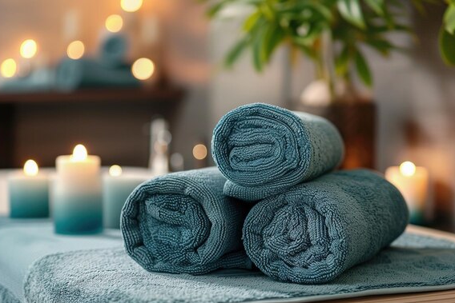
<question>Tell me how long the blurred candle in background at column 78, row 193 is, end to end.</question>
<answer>It comes to about 0.14 m.</answer>
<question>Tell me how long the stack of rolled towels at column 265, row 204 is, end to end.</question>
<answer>It comes to about 0.35 m.</answer>
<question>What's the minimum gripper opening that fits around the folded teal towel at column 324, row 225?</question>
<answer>About 0.12 m.</answer>
